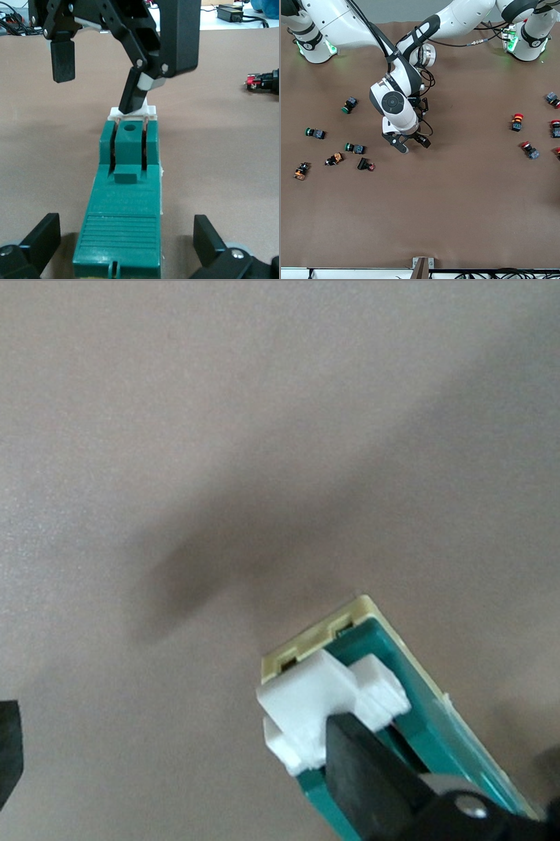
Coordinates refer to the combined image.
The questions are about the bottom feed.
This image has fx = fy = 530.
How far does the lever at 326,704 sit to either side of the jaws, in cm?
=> Lining my fingers up with the lever at 326,704 takes a sideways move of 4.1 cm right.
